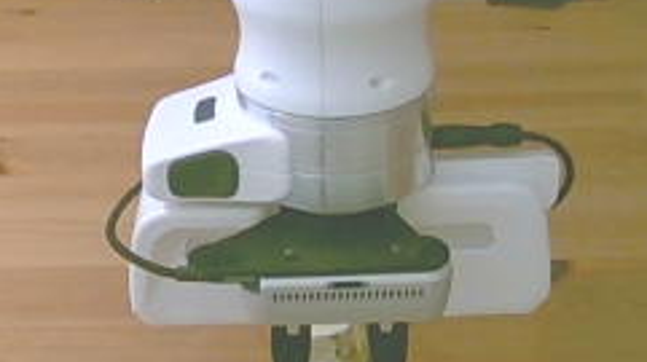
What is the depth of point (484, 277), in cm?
48.8
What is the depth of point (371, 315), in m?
0.508
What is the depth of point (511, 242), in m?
0.479
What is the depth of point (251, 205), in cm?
46.5
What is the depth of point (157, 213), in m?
0.473
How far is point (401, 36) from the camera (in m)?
0.425
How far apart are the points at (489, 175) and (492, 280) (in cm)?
5.5
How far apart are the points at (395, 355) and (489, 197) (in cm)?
10.3
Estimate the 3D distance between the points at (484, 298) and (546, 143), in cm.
7.9
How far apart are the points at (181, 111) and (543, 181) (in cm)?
16.9
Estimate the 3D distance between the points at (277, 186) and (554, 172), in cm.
13.2
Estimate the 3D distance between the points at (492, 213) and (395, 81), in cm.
9.0
